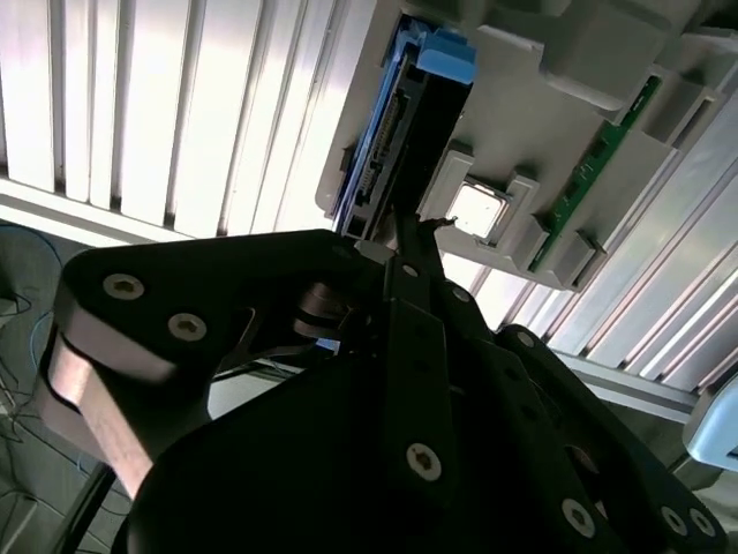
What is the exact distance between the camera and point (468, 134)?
29.0 centimetres

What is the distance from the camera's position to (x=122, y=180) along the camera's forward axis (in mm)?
326

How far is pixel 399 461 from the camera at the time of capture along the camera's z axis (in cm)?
6.3

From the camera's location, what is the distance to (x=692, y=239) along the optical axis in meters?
0.33

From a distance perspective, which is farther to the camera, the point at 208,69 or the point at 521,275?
the point at 521,275

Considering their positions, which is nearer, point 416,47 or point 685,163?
point 416,47

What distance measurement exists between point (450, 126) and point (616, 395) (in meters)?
0.37

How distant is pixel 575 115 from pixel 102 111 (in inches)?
11.97

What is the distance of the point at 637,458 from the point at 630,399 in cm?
38.6

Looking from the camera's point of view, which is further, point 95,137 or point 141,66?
point 95,137

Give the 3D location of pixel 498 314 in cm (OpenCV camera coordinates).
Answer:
(10.7, 3.3, 37.4)

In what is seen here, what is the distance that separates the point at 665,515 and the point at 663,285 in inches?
12.91

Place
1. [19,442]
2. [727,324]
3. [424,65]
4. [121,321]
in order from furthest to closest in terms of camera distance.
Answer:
[19,442] > [727,324] > [424,65] > [121,321]

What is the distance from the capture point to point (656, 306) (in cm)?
36.3

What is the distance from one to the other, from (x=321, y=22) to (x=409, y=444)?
26.5 centimetres

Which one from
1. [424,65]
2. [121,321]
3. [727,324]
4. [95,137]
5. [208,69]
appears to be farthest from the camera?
[727,324]

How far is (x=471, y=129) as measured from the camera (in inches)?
11.33

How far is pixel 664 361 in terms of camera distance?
1.296 ft

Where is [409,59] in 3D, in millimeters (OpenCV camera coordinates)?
(13, -64, 135)

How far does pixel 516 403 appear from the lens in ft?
0.27

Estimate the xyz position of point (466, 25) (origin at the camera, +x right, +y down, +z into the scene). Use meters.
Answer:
(0.056, -0.141, 0.257)

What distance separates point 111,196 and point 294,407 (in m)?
0.32

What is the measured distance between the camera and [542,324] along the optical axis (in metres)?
0.38
